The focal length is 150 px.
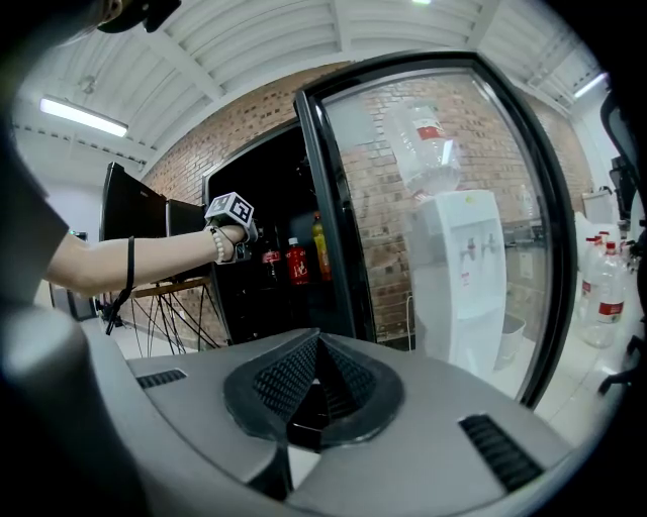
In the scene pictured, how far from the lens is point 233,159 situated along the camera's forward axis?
0.323 meters

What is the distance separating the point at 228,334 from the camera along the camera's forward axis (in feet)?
1.150

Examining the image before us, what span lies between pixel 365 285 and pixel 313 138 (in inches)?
9.02

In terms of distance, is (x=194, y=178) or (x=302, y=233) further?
(x=194, y=178)

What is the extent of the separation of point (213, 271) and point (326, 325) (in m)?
0.470

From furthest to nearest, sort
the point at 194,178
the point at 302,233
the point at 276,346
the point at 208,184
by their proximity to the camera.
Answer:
the point at 194,178 → the point at 302,233 → the point at 208,184 → the point at 276,346

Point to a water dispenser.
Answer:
(460,272)

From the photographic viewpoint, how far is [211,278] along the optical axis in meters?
0.360

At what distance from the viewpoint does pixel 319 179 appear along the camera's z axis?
19.6cm

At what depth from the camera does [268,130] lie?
11.49 inches

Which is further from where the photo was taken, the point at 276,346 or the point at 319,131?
the point at 319,131

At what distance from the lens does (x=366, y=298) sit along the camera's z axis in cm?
20.5

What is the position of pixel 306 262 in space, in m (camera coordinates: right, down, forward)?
(-0.056, 0.024, 0.498)

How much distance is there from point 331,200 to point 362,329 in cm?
18.2

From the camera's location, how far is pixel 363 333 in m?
0.197

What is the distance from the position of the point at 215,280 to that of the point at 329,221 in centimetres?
35.1

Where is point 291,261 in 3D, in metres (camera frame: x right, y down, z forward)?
(-0.103, 0.020, 0.484)

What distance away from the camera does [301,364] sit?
0.287 ft
